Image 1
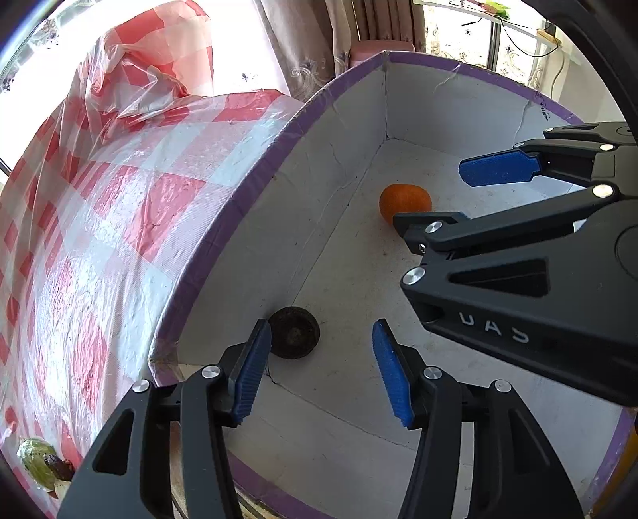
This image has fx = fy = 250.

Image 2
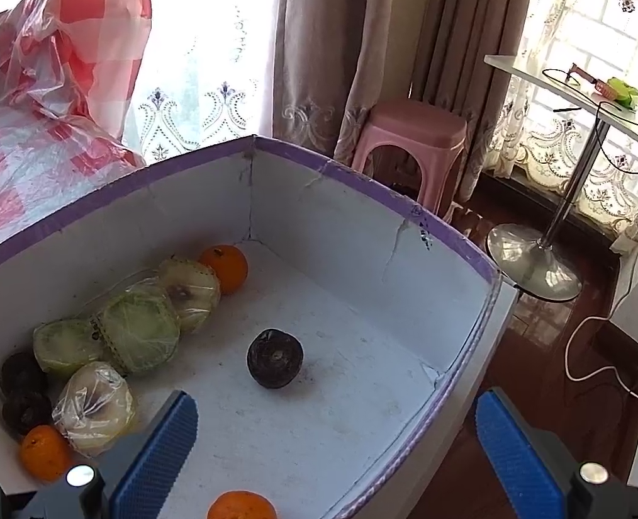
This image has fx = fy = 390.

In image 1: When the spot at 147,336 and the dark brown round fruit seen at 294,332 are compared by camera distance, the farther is the dark brown round fruit seen at 294,332.
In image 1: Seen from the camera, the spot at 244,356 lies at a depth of 3.4 inches.
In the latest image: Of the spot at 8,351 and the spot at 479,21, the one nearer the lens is the spot at 8,351.
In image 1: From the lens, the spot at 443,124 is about 8.3 inches away.
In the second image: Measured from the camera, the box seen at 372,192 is 11.3 inches away.
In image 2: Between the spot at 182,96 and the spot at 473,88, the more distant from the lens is the spot at 473,88.
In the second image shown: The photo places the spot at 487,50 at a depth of 44.3 inches.
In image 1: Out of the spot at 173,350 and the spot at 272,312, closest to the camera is the spot at 173,350.
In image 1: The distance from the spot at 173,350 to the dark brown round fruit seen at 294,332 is 3.7 inches.
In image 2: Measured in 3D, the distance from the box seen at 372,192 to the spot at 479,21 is 48.7 inches.
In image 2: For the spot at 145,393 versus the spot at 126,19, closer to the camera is the spot at 145,393.
